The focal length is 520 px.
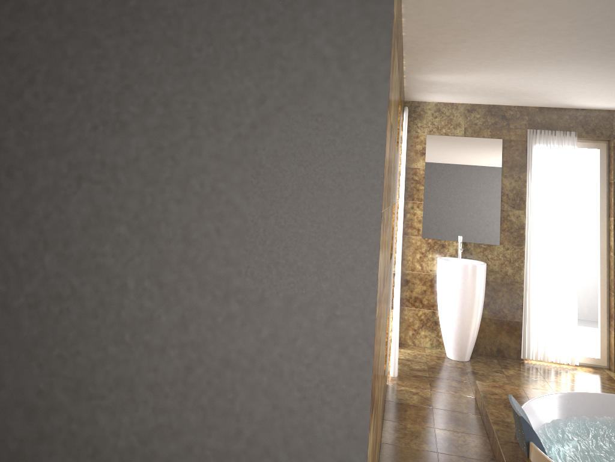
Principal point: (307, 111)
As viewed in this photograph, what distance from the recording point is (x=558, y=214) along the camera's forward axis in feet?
17.0

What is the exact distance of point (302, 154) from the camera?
1.86 metres

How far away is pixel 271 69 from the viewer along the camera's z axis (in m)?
1.93

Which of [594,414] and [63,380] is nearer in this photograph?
[63,380]

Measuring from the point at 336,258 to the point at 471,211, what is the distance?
154 inches

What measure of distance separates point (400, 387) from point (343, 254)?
2.91 meters

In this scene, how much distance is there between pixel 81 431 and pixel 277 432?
2.36ft

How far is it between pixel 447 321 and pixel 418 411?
1351 millimetres

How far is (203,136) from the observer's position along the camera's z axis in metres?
1.94

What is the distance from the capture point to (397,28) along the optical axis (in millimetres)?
2290

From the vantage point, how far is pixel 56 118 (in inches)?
81.5

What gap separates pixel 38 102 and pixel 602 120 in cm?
514

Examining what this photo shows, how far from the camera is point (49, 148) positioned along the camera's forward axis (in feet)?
6.74

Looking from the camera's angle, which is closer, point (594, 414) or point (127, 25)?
point (127, 25)

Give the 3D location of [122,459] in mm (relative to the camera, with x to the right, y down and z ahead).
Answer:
(-646, 1212, 1811)

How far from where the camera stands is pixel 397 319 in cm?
430

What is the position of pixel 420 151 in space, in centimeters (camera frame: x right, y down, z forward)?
(120, 43, 552)

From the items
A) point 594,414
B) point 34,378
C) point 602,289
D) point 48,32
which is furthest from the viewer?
point 602,289

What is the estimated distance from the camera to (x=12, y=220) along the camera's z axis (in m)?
2.04

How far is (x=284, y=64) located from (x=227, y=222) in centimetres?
61

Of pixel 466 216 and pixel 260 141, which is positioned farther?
pixel 466 216

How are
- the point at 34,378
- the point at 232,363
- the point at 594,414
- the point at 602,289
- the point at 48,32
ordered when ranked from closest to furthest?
the point at 232,363, the point at 34,378, the point at 48,32, the point at 594,414, the point at 602,289

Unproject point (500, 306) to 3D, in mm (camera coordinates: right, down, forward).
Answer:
(1914, 1931, 5146)
